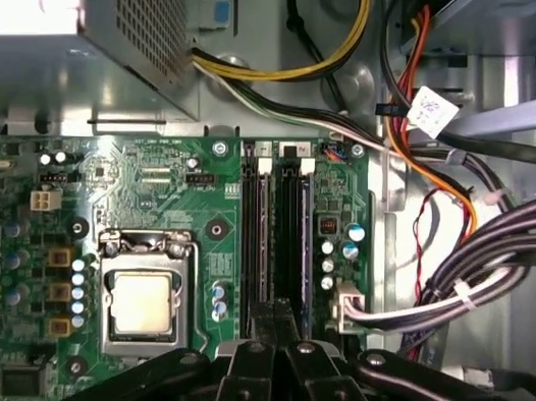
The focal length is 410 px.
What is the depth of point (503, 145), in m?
0.138
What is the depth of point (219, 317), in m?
0.211
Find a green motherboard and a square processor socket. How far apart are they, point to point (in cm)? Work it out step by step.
Green motherboard: pixel (44, 228), depth ≈ 21.5 cm
Square processor socket: pixel (142, 301), depth ≈ 20.8 cm
Difference in the image plane ≈ 6.5 cm
Depth difference = 21.5 − 20.8 = 0.7 cm
Total distance = √(difference in the image plane² + depth difference²) = √(6.5² + 0.7²) = 6.5 cm
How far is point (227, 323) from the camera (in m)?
0.212
